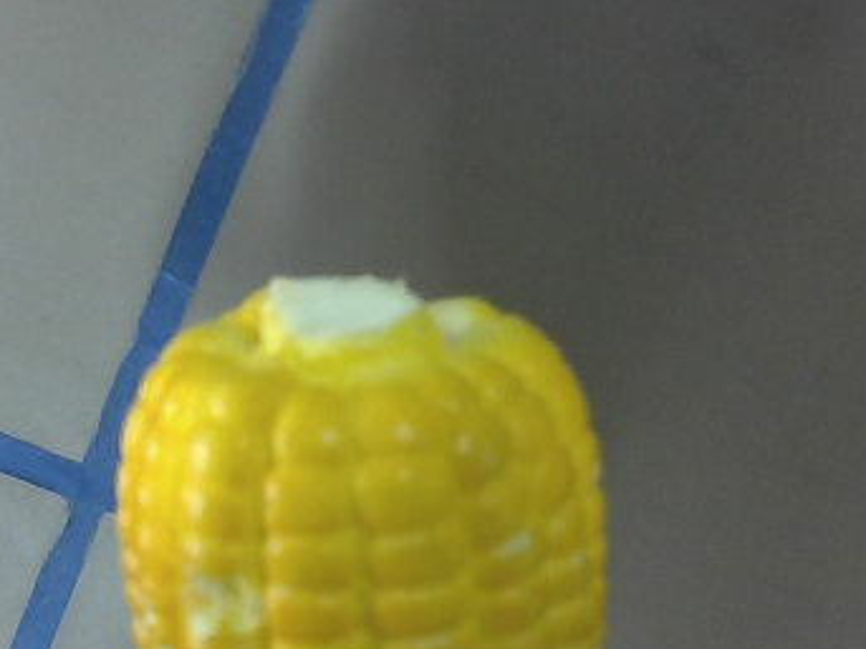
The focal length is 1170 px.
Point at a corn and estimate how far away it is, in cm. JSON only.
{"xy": [359, 506], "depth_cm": 10.1}
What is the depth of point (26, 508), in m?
0.303
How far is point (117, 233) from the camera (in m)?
0.284
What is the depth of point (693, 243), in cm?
28.1
